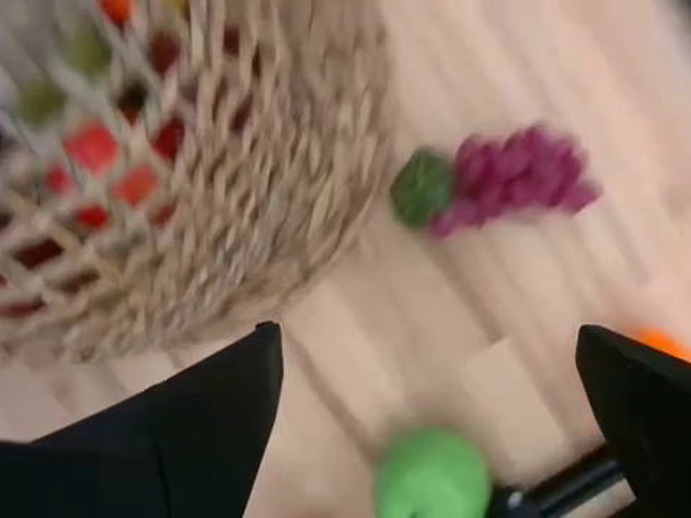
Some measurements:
Input: Robot, how far forward along the gripper's axis is the green apple at 431,474 from your fingertips?
Output: 0.138 metres
Input: How much up or down, in gripper terms, separates the jaws' aim from the green apple at 431,474?
Output: Down by 0.181 metres
